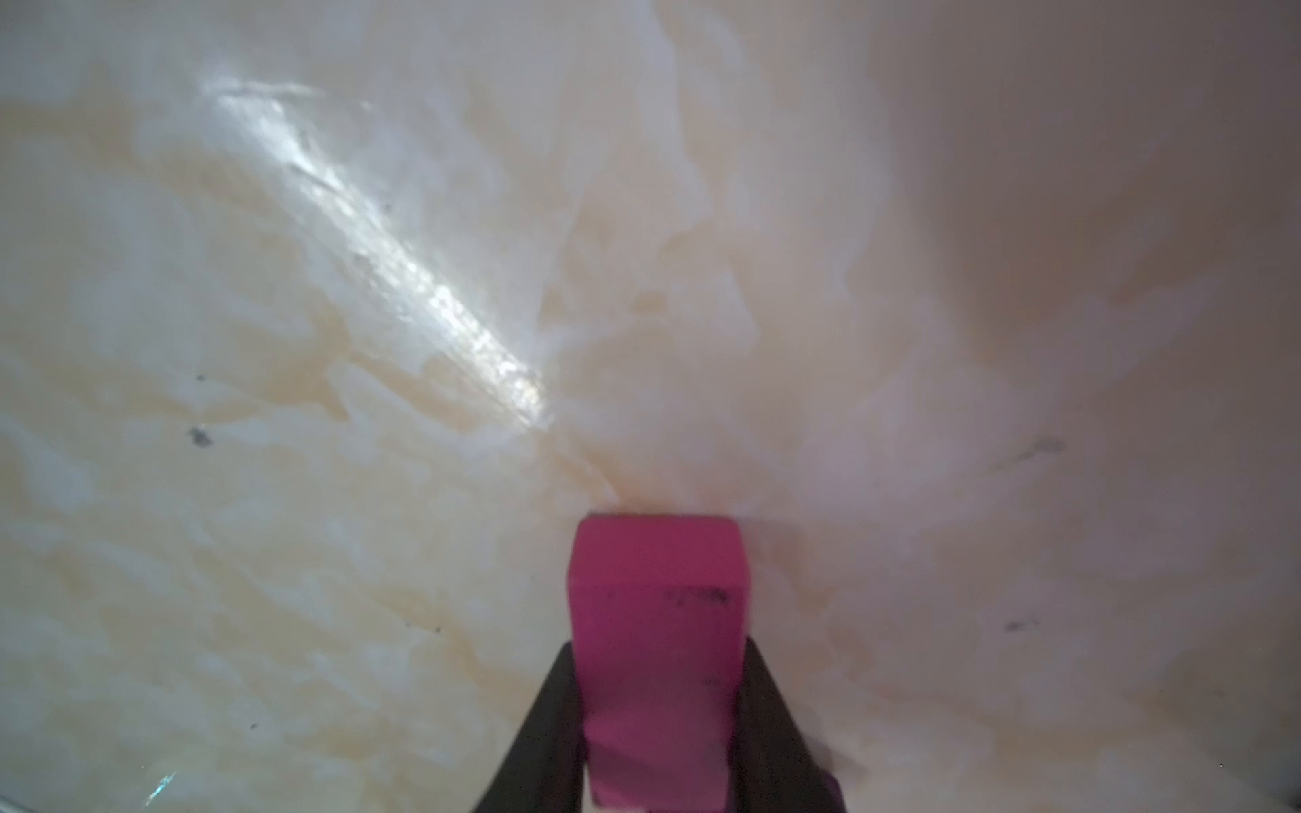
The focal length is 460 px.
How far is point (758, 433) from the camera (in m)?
0.075
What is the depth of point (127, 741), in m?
0.121
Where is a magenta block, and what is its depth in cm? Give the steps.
Location: (657, 571)
Opposite edges: (575, 662), (741, 662)
Size in the image = 741 − 575 = 166 px
True size ≈ 2.8 cm
Distance = focal length × true size / size in the image = 460 × 2.8 / 166 = 7.8 cm
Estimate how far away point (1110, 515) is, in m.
0.079
